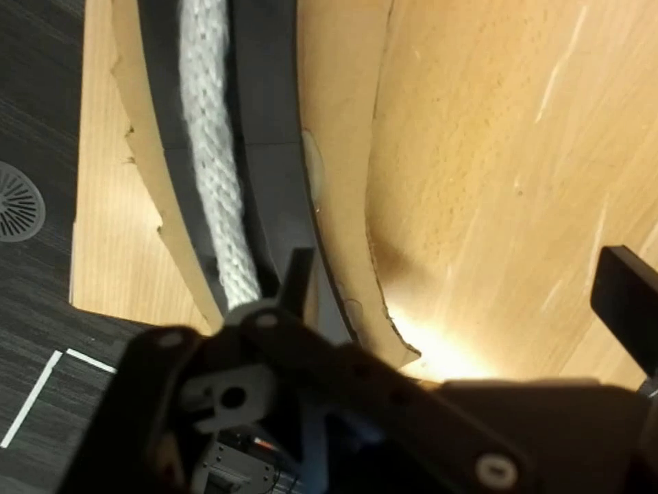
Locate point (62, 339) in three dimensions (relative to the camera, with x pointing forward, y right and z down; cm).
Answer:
(143.9, -71.9, 25.2)

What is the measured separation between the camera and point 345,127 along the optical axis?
256 millimetres

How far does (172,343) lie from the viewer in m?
0.106

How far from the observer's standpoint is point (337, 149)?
0.260 meters

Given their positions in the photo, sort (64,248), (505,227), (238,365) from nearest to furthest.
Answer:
(238,365) < (505,227) < (64,248)

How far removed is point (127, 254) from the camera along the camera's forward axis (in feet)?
1.120

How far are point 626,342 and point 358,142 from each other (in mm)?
163

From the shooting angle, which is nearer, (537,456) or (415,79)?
(537,456)

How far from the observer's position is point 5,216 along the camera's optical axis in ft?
4.205

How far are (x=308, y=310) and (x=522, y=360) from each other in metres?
0.319

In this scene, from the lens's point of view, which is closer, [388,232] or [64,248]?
[388,232]

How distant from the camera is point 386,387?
0.084 metres

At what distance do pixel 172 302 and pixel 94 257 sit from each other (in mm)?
57

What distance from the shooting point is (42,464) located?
165.2 cm

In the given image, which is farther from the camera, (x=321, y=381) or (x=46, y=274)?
(x=46, y=274)

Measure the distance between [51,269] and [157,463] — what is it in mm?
1431

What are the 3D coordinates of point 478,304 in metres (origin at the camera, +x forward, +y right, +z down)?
(0.373, 0.113, 0.043)

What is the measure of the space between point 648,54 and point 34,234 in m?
1.360

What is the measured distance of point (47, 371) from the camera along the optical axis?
147.6 centimetres

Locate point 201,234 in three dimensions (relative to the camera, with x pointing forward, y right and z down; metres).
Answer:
(0.256, -0.063, -0.006)

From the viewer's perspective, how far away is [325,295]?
28.1cm

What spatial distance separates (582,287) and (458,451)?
13.51 inches

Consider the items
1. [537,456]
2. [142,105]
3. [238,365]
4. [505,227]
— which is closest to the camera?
[537,456]
